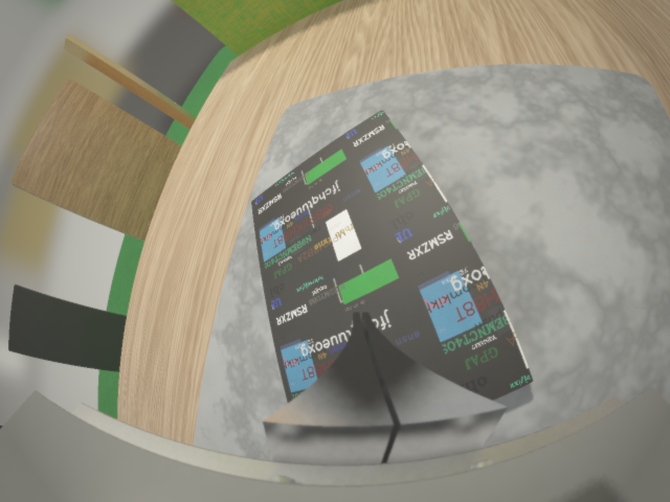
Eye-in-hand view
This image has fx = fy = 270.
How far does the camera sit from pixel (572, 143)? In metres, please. 0.112 m
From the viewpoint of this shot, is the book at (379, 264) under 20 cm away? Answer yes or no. yes
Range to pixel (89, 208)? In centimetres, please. 111.2 cm
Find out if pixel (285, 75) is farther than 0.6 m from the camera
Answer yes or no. no
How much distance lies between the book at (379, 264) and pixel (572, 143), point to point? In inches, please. 5.6 in
